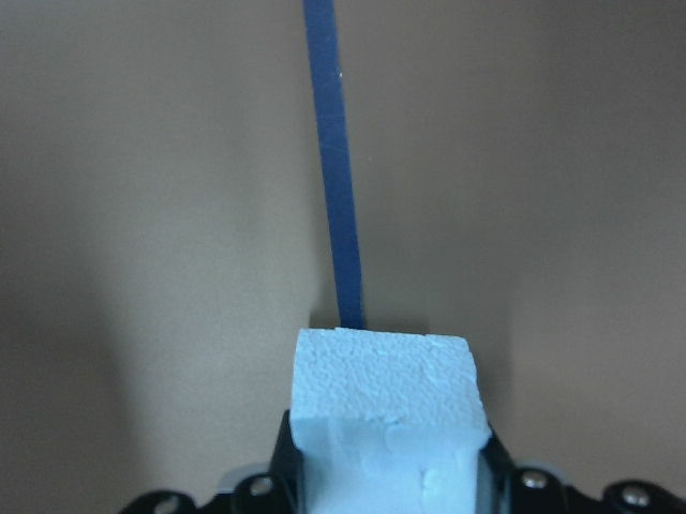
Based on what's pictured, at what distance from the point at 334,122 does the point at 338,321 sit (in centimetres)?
7.3

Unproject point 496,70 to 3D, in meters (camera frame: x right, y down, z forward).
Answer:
(0.050, -0.062, 0.166)

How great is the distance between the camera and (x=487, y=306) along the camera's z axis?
186 millimetres

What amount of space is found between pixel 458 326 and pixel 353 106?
8.9 cm

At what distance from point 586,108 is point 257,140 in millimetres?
112

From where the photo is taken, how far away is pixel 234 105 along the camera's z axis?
169 millimetres

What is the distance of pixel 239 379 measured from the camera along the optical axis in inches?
7.64

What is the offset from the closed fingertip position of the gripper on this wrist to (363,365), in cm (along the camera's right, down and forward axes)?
(-0.6, -2.2, 0.2)

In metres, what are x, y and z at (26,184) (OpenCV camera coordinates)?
(-0.113, -0.026, 0.176)

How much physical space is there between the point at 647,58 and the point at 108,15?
0.18 m

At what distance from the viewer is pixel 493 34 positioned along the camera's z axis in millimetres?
163

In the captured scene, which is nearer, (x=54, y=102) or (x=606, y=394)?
(x=54, y=102)

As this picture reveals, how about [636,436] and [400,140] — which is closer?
[400,140]

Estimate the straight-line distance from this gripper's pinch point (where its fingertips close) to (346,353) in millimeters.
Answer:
29

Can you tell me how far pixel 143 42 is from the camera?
0.540 feet

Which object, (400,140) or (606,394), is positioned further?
(606,394)

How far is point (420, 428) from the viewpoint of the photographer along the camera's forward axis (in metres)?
0.13

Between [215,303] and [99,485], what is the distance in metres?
0.10

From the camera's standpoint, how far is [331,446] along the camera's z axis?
13.6 centimetres

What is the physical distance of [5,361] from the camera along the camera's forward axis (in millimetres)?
193

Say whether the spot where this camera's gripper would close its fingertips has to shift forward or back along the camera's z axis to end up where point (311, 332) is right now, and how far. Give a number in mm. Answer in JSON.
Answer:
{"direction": "forward", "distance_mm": 22}

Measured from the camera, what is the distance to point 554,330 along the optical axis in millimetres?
188

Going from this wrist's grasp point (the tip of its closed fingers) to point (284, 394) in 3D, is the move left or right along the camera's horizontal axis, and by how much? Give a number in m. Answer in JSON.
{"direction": "left", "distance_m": 0.036}

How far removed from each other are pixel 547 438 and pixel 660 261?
8.1cm

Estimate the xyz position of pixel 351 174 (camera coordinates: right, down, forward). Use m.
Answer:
(0.002, -0.029, 0.174)
